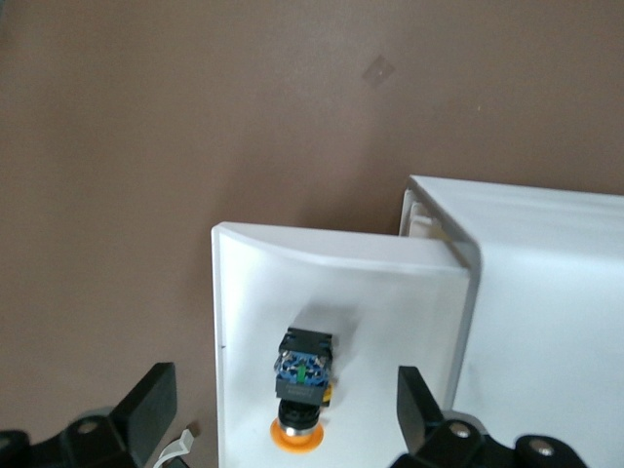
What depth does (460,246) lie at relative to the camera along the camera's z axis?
0.642ft

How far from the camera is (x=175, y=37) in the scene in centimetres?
41.8

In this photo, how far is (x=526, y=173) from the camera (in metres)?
0.420

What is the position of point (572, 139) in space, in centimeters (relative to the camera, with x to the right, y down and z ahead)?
(28.1, -10.4, 40.6)

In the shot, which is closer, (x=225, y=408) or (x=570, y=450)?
(x=570, y=450)

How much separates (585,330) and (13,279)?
659 mm

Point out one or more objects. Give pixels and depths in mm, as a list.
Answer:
- button (303,374): 252 mm

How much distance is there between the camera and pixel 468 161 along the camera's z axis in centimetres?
42.3

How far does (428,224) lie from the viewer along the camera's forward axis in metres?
0.277

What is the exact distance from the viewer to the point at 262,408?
29.3 cm

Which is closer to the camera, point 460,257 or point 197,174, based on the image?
point 460,257

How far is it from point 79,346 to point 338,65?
530 mm

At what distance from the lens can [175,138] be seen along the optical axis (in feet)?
1.476

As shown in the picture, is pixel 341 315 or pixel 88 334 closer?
pixel 341 315

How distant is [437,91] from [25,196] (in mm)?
530

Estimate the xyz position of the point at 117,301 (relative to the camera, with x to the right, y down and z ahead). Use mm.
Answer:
(-274, 92, 522)

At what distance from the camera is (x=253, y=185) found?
45.6 cm

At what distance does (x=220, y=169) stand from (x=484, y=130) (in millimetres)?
304
